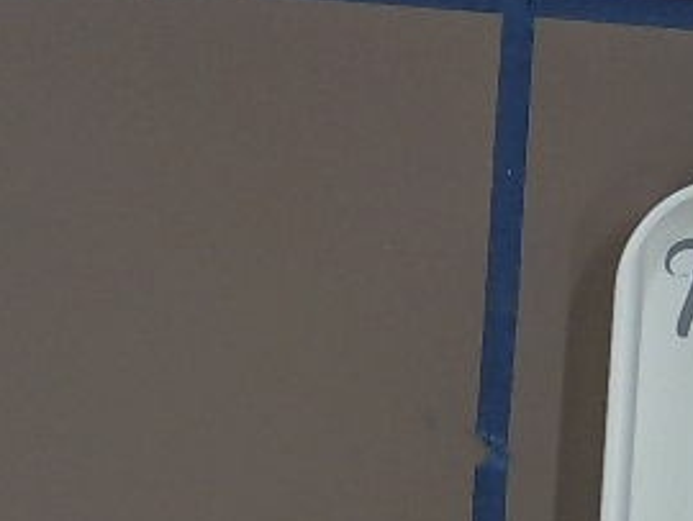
* **pixel 429,127 z distance from camera:** 36 cm.
* **pixel 239,157 z-depth:** 35 cm.
* **measured distance pixel 401,145 to pixel 239,157:** 5 cm.
* **range pixel 576,145 to pixel 47,386:** 17 cm.
